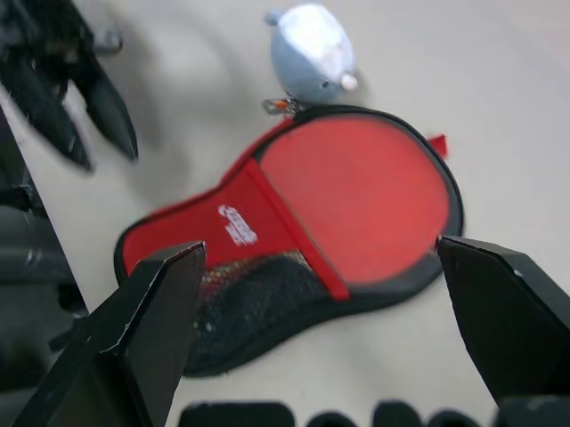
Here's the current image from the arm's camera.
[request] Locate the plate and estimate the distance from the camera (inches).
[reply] I can't find the plate in this picture.
